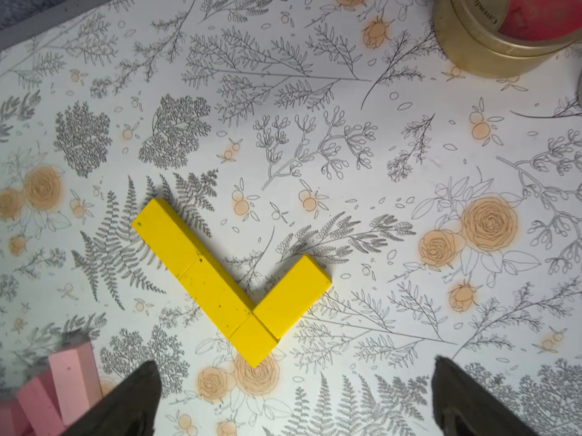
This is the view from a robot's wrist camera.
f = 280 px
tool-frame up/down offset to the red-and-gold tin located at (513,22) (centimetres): up by 11.3
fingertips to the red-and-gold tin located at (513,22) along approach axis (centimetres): 14.2
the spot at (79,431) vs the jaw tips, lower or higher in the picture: lower
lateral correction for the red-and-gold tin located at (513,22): right
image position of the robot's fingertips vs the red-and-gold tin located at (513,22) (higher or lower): lower
